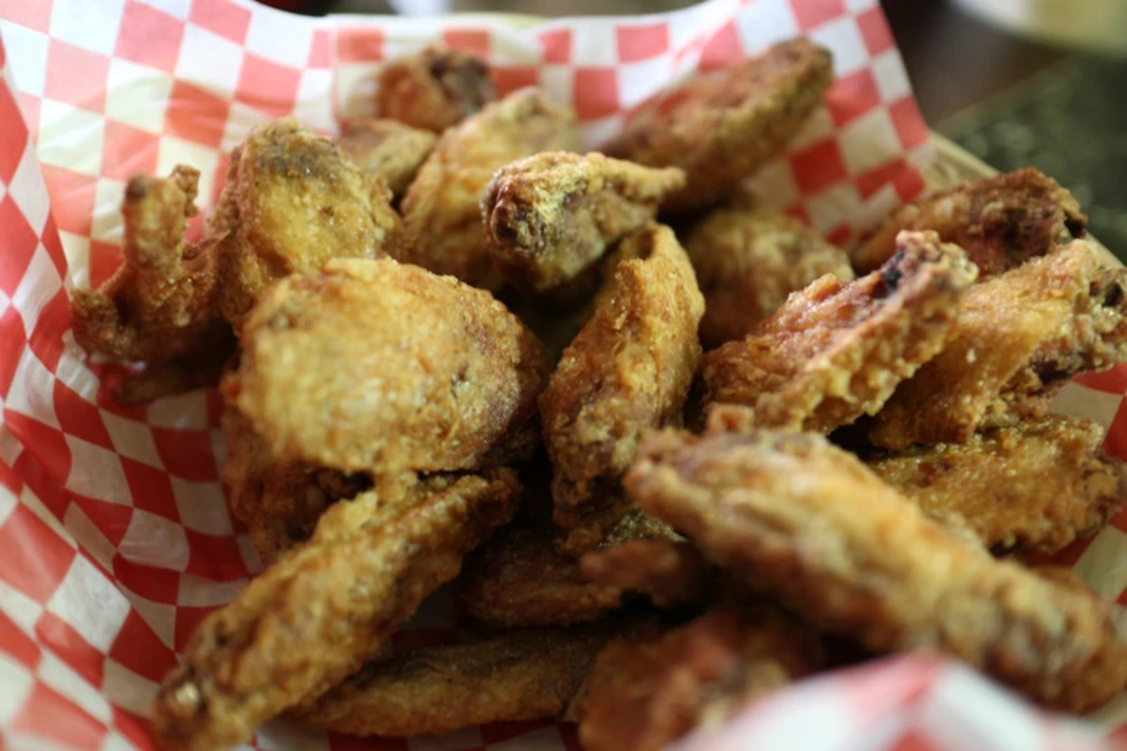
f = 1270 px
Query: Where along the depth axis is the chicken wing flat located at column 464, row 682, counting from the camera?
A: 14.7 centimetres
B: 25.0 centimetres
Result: B
